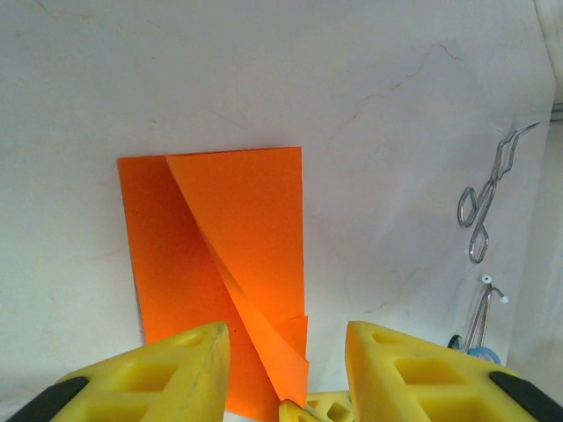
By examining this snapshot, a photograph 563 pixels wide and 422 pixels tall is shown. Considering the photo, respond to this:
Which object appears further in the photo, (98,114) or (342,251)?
(342,251)

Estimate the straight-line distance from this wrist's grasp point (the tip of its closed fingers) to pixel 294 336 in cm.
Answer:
13.1

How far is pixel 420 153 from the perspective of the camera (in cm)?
31.1

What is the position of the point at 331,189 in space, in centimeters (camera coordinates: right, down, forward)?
(3.3, -1.4, 23.0)

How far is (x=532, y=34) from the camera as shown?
1.683 feet

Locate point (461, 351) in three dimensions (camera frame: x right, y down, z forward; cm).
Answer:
(21.5, 16.9, 41.2)

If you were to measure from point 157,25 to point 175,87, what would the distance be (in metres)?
0.03

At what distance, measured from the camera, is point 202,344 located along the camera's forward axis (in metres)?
0.08

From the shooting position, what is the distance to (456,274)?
0.40m

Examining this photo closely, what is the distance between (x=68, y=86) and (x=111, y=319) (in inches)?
3.63

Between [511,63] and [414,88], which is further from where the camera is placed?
[511,63]

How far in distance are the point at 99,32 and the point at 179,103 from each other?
0.04 meters

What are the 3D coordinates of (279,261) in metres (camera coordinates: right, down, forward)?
(-0.002, 0.030, 0.203)

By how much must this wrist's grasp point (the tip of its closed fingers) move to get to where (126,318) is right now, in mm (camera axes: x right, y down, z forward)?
(-68, 11, 53)

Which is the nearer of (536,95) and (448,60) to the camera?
(448,60)

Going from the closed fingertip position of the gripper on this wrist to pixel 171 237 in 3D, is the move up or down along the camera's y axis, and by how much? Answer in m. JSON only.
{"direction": "up", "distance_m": 0.023}

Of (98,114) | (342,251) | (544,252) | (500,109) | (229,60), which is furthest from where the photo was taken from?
(544,252)

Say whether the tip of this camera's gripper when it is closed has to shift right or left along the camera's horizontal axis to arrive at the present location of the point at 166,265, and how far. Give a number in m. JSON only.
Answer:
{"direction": "left", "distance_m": 0.054}

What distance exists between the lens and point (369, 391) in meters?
0.07

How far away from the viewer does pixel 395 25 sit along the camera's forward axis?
265 millimetres

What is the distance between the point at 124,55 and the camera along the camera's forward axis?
0.448 ft

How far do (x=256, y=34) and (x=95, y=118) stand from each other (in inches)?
3.68

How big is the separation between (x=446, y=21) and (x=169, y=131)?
30.2 cm

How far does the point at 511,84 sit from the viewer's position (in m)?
0.47

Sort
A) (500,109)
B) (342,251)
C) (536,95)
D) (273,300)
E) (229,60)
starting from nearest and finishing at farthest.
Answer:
(229,60) → (273,300) → (342,251) → (500,109) → (536,95)

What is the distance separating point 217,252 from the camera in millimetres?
173
